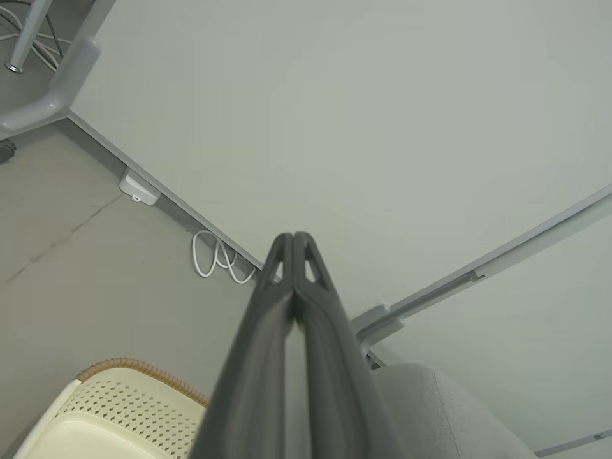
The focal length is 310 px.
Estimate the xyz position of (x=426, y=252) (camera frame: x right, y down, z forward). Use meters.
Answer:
(0.315, 0.060, 0.813)

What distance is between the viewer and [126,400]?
0.431 m

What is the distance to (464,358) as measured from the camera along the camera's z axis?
1.042 meters

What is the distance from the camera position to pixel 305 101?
619 millimetres

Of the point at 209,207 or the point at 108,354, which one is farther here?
the point at 209,207

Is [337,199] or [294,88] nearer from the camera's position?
[294,88]

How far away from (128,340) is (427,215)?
26.95 inches

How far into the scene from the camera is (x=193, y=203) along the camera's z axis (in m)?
0.764

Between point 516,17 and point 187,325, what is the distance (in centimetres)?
86.3

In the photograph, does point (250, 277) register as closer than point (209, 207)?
No

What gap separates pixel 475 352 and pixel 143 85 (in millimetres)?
1199

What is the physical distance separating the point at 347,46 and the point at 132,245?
599mm

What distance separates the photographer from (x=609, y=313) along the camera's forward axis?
89.8cm

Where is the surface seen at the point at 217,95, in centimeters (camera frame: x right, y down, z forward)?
(-18.0, -27.2, 62.1)

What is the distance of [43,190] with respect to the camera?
0.587 meters

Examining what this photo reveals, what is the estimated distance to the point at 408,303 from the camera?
3.005 ft

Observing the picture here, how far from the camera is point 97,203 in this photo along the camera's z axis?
2.172 ft
